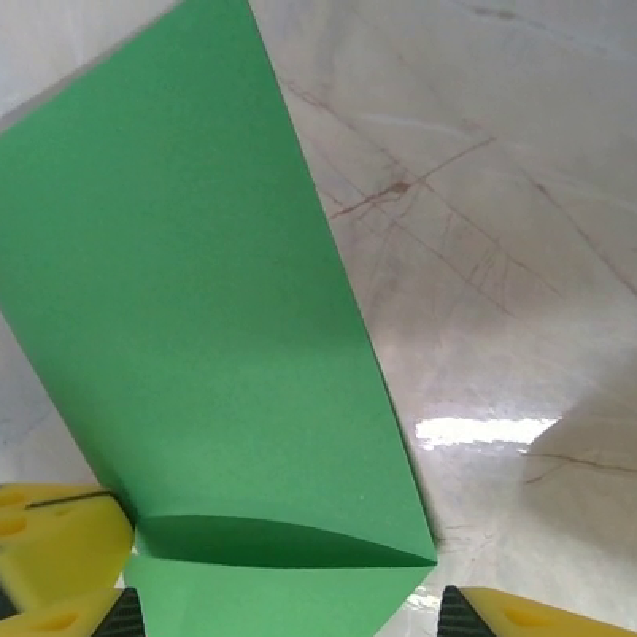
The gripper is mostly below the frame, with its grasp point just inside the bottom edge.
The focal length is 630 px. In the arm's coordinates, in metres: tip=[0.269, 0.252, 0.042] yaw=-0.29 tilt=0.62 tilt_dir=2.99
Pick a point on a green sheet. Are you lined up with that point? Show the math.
Green sheet: at (140, 226)
Spot straight below the gripper: (391, 496)
Gap right in the image ≈ -0.057 m
Gap up in the image ≈ 0.041 m
Image right, in the arm's axes = (cos(yaw), sin(yaw)) = (cos(-0.29), sin(-0.29)) = (0.958, -0.286)
Image up, in the arm's axes = (-sin(yaw), cos(yaw)) = (0.286, 0.958)
Move = gap right * image right + gap up * image up = -0.057 * (0.958, -0.286) + 0.041 * (0.286, 0.958) = (-0.043, 0.056) m
Target = tip + move = (0.269, 0.252) + (-0.043, 0.056) = (0.226, 0.308) m
Length of the move = sqrt((-0.043)^2 + 0.056^2) = 0.071 m
Lined up (within 0.02 m)? 0.071 >= 0.02, so no
